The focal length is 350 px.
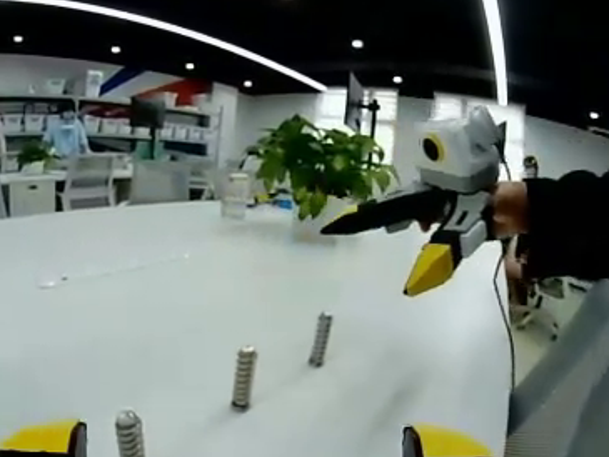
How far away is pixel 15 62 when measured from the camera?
3.586 meters

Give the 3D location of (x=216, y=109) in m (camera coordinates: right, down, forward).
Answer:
(-1.612, -2.303, 6.317)

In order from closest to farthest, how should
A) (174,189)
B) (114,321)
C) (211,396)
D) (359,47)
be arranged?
(211,396)
(114,321)
(174,189)
(359,47)

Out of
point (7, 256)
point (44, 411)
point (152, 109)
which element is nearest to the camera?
point (44, 411)

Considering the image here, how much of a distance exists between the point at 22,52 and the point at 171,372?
19.865 ft

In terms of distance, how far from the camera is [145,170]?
2818 mm

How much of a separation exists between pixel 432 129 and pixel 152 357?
1.138 feet

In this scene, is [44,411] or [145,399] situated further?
[145,399]

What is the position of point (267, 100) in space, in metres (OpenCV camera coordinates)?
(-0.643, -2.469, 6.480)

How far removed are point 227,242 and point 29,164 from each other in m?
3.201

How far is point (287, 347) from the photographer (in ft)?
1.234

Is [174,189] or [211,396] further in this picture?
[174,189]

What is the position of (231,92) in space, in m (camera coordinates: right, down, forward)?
(-1.363, -2.710, 6.509)

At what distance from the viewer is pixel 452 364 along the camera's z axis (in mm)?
383

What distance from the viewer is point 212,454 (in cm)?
20.2

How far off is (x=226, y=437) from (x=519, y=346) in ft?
9.289

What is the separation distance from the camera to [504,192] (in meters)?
0.309

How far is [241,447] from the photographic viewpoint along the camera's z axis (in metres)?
0.215

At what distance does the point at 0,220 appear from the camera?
739mm

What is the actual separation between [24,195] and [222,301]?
2.736 metres

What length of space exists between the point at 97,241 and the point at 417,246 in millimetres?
950

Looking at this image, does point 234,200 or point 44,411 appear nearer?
point 44,411

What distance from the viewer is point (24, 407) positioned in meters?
0.184
